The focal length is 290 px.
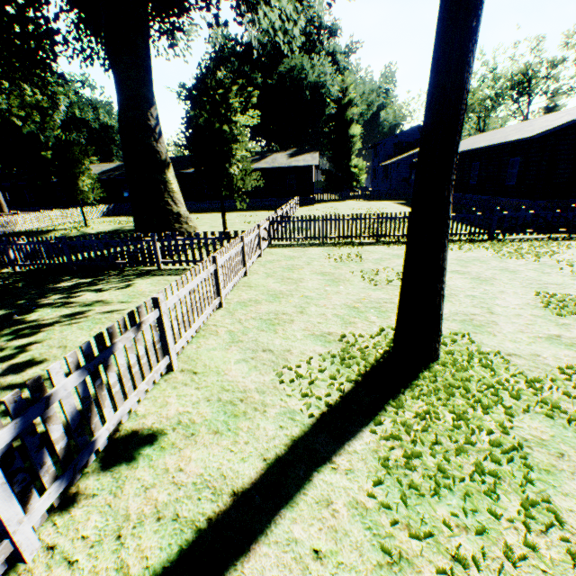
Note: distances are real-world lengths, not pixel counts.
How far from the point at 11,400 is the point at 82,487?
4.20 feet

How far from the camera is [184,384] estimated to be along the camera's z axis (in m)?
4.33

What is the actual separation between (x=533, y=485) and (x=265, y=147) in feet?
162

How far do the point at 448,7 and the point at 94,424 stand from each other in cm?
580

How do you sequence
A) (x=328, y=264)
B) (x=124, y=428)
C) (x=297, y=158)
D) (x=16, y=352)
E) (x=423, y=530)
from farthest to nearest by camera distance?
(x=297, y=158) → (x=328, y=264) → (x=16, y=352) → (x=124, y=428) → (x=423, y=530)

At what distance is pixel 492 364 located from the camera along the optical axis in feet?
14.6

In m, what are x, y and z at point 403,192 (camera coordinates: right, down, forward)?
(15.21, -12.61, 37.88)

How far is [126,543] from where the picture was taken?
242cm

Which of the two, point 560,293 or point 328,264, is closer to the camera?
point 560,293

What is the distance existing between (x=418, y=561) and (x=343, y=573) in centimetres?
59

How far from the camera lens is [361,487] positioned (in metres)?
2.77

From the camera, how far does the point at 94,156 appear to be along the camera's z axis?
54.9 metres

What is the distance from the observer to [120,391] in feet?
11.5

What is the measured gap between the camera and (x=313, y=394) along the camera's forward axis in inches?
156

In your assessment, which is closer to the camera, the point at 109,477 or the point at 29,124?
the point at 109,477

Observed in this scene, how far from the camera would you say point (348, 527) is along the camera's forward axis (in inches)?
96.4

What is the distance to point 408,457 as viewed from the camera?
3016mm

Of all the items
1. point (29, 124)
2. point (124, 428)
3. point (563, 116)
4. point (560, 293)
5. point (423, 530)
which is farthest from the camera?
point (29, 124)

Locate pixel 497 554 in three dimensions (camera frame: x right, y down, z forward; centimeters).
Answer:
(162, 207, 223)

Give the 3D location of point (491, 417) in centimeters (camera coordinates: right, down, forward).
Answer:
(243, 154, 344)

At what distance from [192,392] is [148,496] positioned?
4.78 feet

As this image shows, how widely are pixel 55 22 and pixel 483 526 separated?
2508 centimetres
